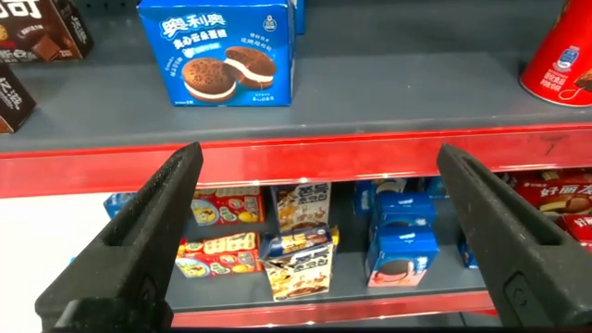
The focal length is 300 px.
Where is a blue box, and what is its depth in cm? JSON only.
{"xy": [220, 40], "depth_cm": 23.1}
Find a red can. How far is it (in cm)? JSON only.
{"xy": [556, 78], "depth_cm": 26.1}
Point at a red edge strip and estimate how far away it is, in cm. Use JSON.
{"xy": [361, 156], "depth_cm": 25.6}
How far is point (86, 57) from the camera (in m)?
0.345
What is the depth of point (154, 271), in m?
0.083
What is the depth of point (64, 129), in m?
0.251
